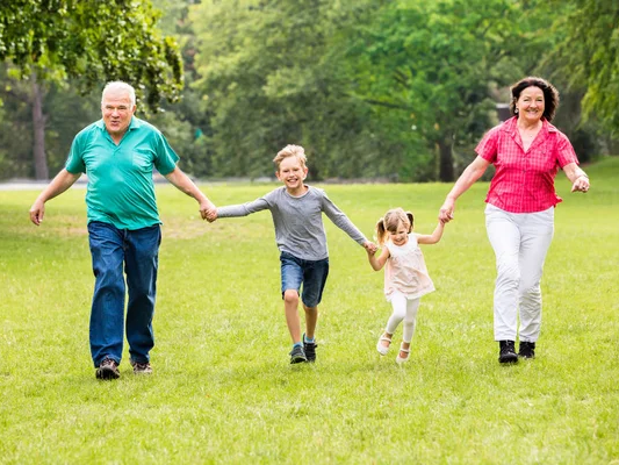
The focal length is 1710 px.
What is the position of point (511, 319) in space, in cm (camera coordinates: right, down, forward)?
(153, 65, 1298)

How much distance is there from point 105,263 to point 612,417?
4.31m

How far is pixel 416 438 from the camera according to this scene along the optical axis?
9409 millimetres

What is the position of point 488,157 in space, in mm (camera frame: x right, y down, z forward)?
(1404, -588, 13460)

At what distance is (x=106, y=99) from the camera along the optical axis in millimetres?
12577

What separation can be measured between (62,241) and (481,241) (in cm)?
838

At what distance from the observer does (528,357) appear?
13.4 m

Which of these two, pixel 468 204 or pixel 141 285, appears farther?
pixel 468 204

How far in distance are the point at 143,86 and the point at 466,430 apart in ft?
103

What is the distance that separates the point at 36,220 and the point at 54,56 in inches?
962

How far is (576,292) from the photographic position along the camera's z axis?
67.8ft

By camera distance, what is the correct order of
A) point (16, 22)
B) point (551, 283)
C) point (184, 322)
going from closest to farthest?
point (184, 322) < point (551, 283) < point (16, 22)

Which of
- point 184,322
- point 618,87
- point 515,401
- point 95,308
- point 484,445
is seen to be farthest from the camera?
point 618,87

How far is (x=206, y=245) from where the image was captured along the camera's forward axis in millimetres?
33893

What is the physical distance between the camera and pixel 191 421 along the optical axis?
10.3 meters

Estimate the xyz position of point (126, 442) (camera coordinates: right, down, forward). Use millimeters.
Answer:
(-1019, 1164, 9512)

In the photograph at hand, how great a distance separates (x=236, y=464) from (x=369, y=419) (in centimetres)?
160

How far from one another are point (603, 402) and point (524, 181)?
296 centimetres

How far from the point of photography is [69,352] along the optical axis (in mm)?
14711

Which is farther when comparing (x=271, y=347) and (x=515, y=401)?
(x=271, y=347)

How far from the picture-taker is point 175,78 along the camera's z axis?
41130 mm

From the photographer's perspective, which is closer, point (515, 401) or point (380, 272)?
point (515, 401)

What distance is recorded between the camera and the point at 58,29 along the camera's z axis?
35.5 metres
